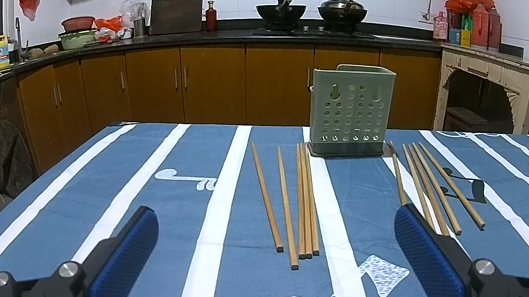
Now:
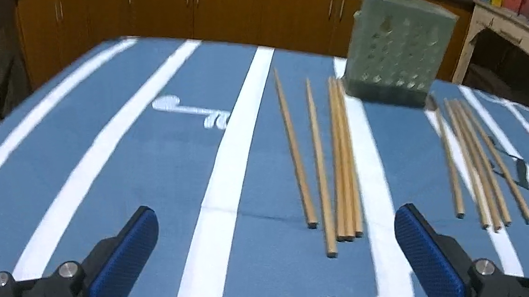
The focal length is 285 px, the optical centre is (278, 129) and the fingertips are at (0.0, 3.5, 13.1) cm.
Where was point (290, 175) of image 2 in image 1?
[264, 217]
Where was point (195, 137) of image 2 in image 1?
[190, 197]
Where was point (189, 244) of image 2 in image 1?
[188, 267]
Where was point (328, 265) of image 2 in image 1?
[293, 275]
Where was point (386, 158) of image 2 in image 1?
[343, 199]
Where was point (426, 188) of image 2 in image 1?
[378, 217]
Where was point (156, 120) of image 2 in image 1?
[158, 187]
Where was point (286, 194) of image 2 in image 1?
[260, 231]
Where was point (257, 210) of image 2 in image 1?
[238, 242]
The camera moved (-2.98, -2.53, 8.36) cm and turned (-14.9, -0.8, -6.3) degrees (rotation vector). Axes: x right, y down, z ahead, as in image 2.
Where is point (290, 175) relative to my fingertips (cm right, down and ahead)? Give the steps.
In image 1: (264, 217)
Lens distortion: too large to triangulate
Depth: about 25.2 cm
Right of the camera = (x - centre x) * depth / focal length = (290 - 278) * 25.2 / 285 = 1.1 cm
Down from the camera = (y - centre y) * depth / focal length = (175 - 129) * 25.2 / 285 = 4.1 cm
Offset = (right, down, depth) - fingertips = (1.1, 4.1, 25.2) - (0.0, 3.5, 13.1) = (1.1, 0.6, 12.1) cm
Between the fingers? no
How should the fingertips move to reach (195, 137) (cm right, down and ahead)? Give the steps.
In image 1: (190, 197)
Lens distortion: too large to triangulate
Depth: about 27.9 cm
Right of the camera: about -8.3 cm
Down from the camera: about 0.8 cm
Offset = (right, down, depth) - fingertips = (-8.3, 0.8, 27.9) - (0.0, 3.5, 13.1) = (-8.3, -2.7, 14.8) cm
Between the fingers? no
